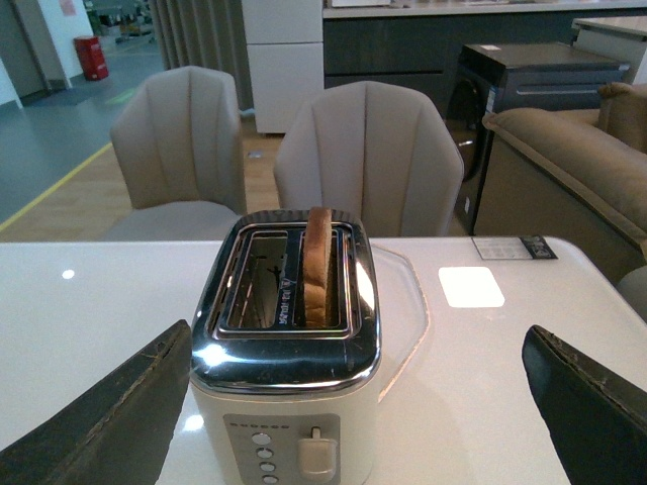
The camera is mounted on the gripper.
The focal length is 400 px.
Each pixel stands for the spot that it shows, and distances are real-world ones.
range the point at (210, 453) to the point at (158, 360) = 0.40 metres
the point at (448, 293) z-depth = 0.63 metres
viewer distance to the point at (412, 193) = 1.12 metres
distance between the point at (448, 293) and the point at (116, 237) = 1.11 metres
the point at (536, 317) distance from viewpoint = 0.59 metres
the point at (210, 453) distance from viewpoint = 0.42 metres
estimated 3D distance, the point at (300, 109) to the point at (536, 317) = 0.76 metres
